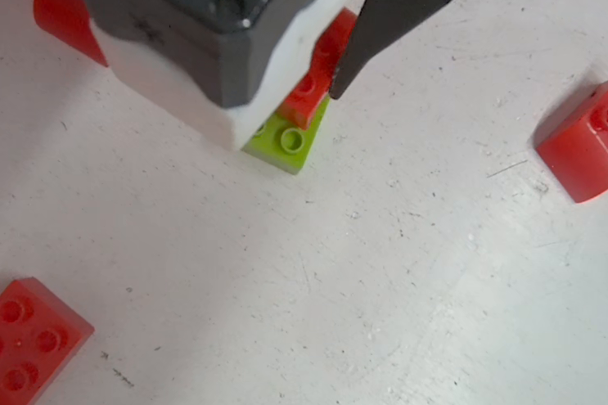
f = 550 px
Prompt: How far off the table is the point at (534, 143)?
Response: 0.0 cm.

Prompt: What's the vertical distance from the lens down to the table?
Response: 23.3 cm.

